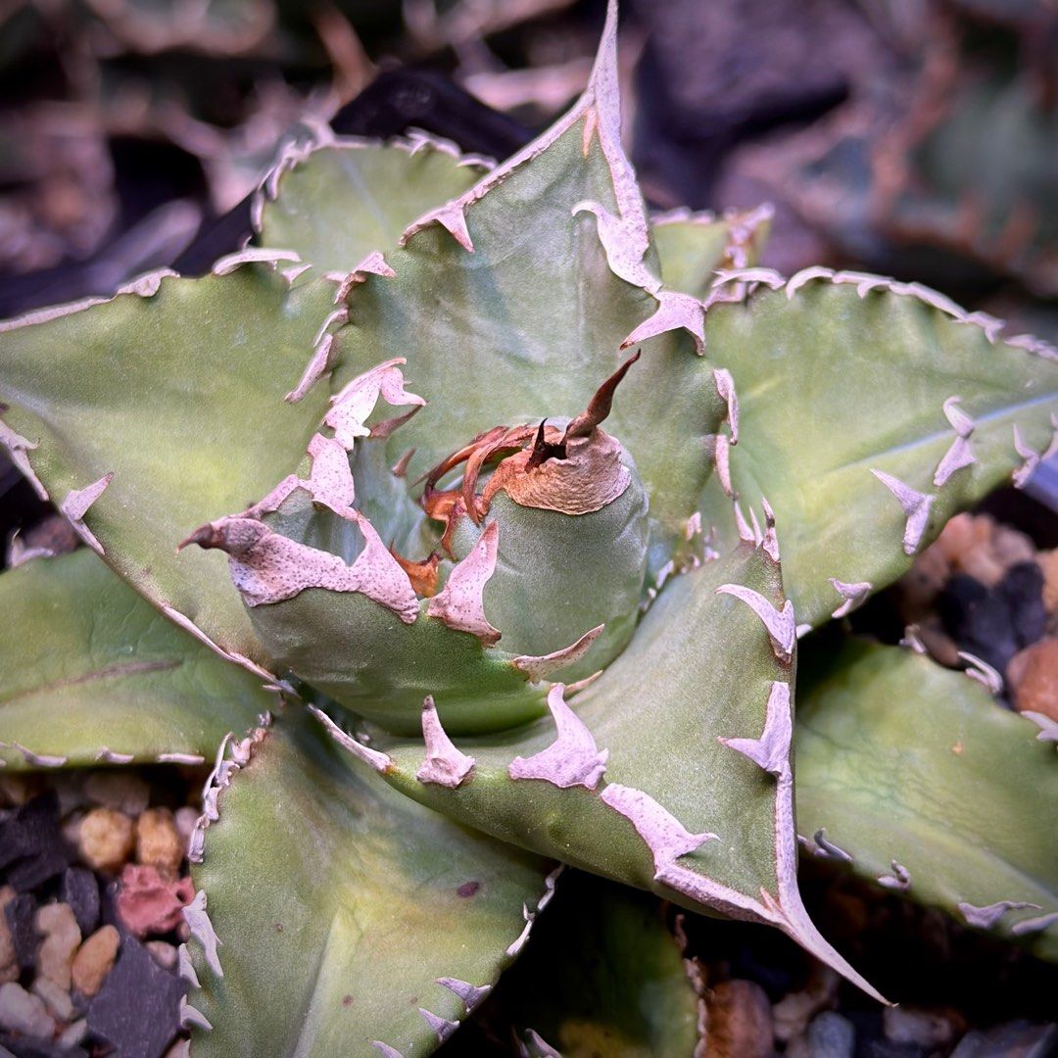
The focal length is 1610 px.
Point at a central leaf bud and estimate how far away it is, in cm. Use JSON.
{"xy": [553, 531], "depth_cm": 15.7}
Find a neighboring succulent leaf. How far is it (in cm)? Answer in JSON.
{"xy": [661, 757], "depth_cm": 15.0}
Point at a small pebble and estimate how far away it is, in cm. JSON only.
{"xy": [57, 941], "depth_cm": 18.6}
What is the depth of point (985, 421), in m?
0.175
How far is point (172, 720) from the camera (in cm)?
17.7
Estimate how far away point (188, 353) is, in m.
0.170
